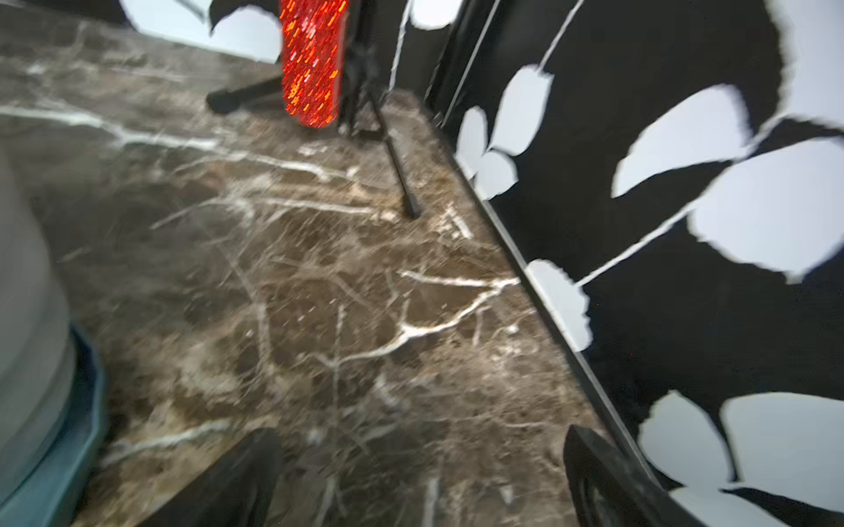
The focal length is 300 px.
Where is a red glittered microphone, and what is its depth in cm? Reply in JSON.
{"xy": [312, 19], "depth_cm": 16.9}
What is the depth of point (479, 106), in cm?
41.6
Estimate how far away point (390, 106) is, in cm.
37.1
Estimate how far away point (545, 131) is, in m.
0.335
